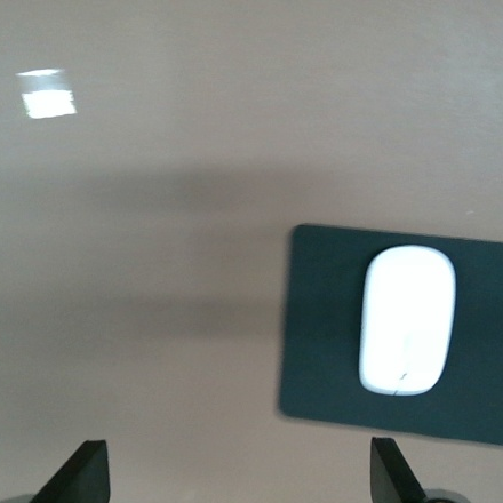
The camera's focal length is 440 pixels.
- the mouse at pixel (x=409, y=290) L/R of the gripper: right
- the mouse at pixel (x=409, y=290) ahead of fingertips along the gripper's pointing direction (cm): 13.5
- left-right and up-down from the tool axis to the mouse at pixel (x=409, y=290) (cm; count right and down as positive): [10.3, -4.3]
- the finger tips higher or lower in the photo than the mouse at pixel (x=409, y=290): lower
